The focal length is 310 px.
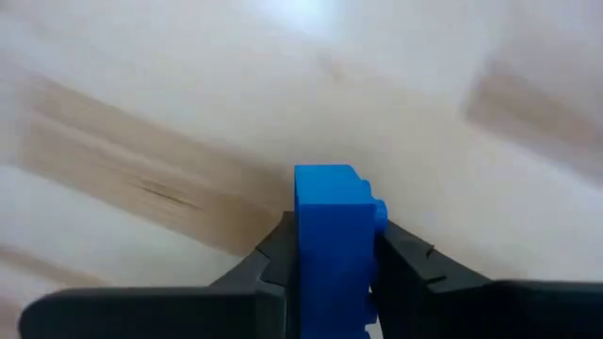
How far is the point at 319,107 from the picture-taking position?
4.44 inches

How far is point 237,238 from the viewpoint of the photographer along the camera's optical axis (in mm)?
125

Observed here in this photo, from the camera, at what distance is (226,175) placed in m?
0.12

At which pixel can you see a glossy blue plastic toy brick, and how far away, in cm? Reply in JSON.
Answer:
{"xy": [332, 239], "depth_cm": 8.0}

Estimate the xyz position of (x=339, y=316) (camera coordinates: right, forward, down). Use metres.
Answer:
(0.009, 0.086, 0.041)

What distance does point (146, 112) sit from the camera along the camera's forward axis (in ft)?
0.37

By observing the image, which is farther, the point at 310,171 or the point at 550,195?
the point at 550,195

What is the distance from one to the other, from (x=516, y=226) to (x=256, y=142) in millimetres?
112

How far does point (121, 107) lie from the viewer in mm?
111

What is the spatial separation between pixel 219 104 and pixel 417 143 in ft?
0.25

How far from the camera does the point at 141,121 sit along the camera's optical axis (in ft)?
0.37

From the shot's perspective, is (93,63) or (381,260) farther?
(93,63)

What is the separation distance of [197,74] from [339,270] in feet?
0.27

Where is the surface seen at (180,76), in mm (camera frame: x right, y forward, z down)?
(-45, 109, -34)

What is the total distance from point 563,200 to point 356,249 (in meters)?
0.10

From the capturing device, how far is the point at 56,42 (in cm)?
10.5

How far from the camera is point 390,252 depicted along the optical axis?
75mm

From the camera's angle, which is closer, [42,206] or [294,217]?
[294,217]
